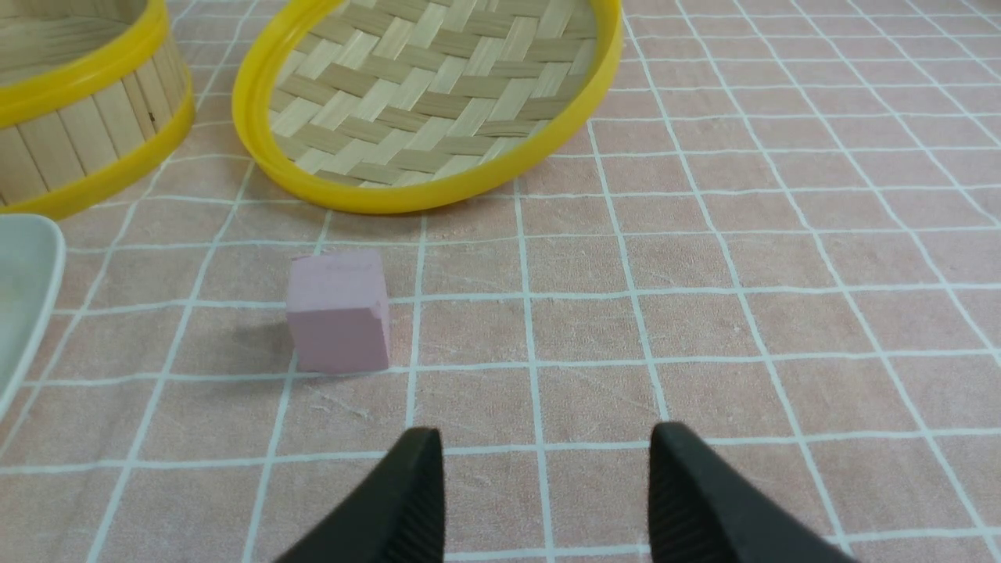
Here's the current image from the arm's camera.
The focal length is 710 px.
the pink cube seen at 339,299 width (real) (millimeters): 36
